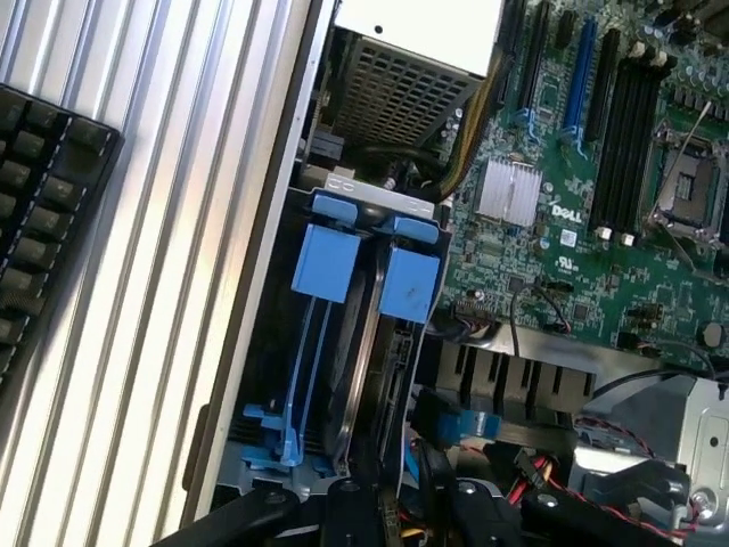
Prompt: Tell me whether the point at (371,17) is closer to the camera than the black keyboard at (46,205).
a) No
b) Yes
Response: b

Prompt: Distance of the disk at (409,286) from the lens?
a) 1.6 inches
b) 6.8 inches
c) 3.3 inches
Response: b

Prompt: What is the distance between the point at (355,238) and the black keyboard at (46,205), measured point to point?
a) 8.2 inches
b) 12.0 inches
c) 17.5 inches
Response: a

Prompt: Distance of the point at (687,384) from the lens?
a) 10.6 inches
b) 17.8 inches
Response: a

Prompt: Find the depth of the point at (606,298).
a) 8.2 inches
b) 13.6 inches
Response: b

Prompt: Length of the straight line joining the disk at (409,286) and the point at (551,300)?
a) 7.5 inches
b) 4.4 inches
Response: a

Prompt: How far does the camera sit from the point at (355,238)?
a) 4.7 inches
b) 6.7 inches
Response: b

Prompt: Guess how far the point at (519,399) is from the lens.
a) 9.8 inches
b) 6.2 inches
Response: a

